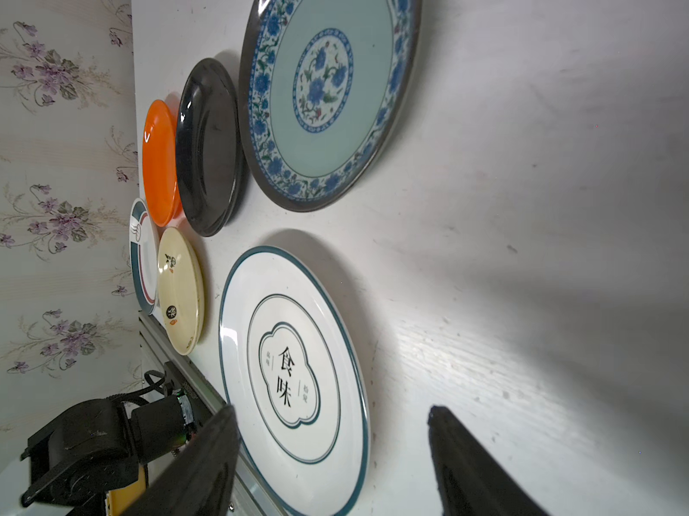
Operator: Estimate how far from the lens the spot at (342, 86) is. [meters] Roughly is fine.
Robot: Approx. 0.17 meters
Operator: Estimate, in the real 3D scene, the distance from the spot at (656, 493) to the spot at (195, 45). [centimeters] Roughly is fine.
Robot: Approx. 44 centimeters
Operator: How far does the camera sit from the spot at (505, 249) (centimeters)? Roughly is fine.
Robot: Approx. 12 centimeters
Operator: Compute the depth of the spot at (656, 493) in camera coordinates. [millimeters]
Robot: Approx. 99 millimeters
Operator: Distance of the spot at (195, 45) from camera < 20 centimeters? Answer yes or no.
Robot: No
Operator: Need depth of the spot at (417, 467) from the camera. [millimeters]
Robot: Approx. 157 millimeters
